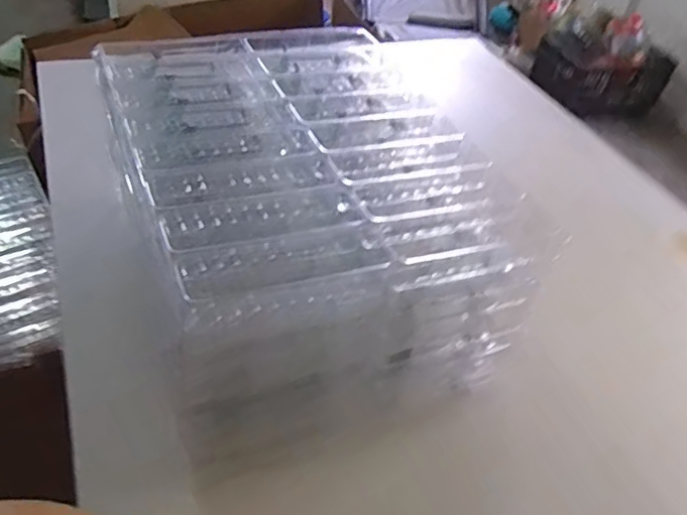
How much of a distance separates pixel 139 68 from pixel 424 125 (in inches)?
12.93

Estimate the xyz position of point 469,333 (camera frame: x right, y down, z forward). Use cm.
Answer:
(12.1, 7.3, 60.6)

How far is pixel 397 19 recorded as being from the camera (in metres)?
2.77

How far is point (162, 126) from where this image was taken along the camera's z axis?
61.6cm

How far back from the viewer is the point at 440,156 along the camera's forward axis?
644 mm

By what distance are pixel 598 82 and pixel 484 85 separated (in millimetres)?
1549

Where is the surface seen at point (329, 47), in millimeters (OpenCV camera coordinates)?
(-18, -269, 780)

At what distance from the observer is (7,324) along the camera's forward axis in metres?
0.87

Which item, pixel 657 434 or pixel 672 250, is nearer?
pixel 657 434

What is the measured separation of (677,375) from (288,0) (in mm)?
1577

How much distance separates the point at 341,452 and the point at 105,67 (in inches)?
19.05

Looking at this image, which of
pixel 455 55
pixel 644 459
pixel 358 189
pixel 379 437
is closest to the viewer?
pixel 358 189

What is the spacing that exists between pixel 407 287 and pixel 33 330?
0.62 metres

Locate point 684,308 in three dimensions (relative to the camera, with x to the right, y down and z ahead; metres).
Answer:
(0.429, 0.064, 0.805)

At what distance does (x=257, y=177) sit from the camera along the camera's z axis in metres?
0.57

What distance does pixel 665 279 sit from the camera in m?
0.83

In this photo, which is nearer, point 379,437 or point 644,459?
point 379,437

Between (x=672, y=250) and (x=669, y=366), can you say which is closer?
(x=669, y=366)

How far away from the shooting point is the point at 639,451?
0.73 meters

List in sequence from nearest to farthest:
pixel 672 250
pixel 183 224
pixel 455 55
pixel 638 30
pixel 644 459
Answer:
pixel 183 224, pixel 644 459, pixel 672 250, pixel 455 55, pixel 638 30

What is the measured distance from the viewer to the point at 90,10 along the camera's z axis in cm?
240.2

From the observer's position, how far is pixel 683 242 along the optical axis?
2.835ft

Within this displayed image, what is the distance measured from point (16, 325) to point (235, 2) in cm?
134.7
